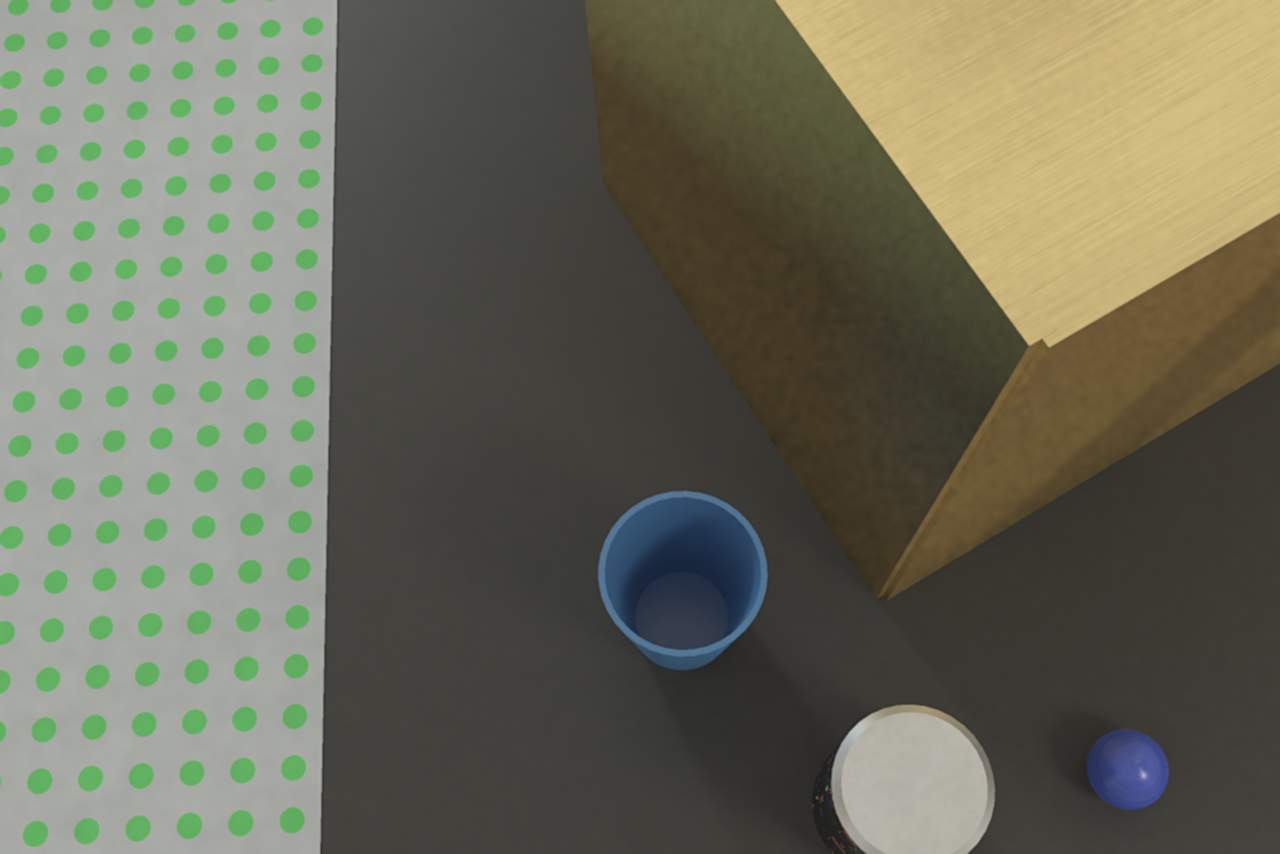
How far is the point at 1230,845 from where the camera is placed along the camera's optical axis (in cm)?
76.1

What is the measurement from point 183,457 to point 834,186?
4.594ft

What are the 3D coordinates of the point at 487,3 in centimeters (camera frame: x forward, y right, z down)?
(93.7, -9.7, -26.9)

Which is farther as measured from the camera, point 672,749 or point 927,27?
point 672,749

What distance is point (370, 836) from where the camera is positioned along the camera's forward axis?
30.40 inches

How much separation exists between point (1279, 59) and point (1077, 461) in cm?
28.3

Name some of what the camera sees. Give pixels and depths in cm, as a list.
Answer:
- can (904, 786): 66.7 cm

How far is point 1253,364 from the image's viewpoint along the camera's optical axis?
0.782 meters

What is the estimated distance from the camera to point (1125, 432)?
738 millimetres

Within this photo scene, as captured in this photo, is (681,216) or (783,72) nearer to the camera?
(783,72)

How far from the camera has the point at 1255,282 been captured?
22.08 inches

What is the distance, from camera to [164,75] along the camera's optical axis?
196.1 cm

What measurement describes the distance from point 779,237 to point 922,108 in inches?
5.93

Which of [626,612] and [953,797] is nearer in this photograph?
[953,797]

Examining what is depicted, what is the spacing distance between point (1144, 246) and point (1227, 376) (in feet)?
1.094

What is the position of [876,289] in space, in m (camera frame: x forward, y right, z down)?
(0.555, 0.089, -0.052)

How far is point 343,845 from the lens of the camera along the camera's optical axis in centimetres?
77.1

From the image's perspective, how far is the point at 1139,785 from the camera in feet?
2.414
